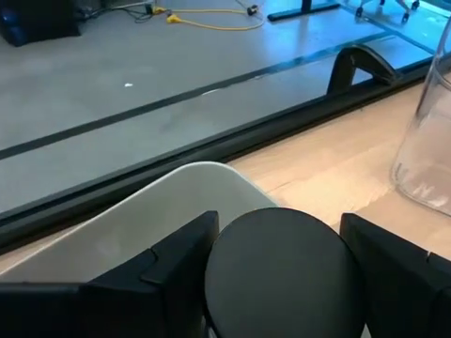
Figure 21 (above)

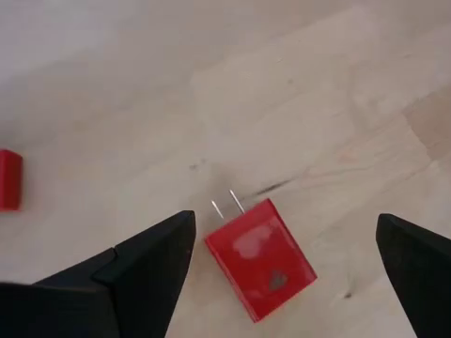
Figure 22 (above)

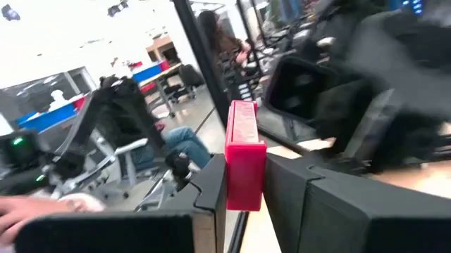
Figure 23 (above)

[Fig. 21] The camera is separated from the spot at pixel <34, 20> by 221.3 cm.
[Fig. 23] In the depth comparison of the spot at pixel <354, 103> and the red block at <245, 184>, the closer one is the red block at <245, 184>.
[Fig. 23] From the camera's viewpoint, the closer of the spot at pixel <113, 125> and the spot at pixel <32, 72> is the spot at pixel <113, 125>.
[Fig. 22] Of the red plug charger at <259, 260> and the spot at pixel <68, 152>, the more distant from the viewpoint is the spot at pixel <68, 152>.
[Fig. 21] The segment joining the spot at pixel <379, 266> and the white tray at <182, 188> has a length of 10.9 cm.
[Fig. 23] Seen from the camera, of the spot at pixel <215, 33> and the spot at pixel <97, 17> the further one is the spot at pixel <97, 17>.
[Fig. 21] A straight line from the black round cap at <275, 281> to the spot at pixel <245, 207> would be 10.1 cm long.
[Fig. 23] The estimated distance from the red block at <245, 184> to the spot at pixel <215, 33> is 242.3 cm.
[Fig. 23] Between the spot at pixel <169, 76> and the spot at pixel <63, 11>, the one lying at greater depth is the spot at pixel <169, 76>.
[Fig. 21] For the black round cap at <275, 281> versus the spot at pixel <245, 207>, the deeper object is the spot at pixel <245, 207>.
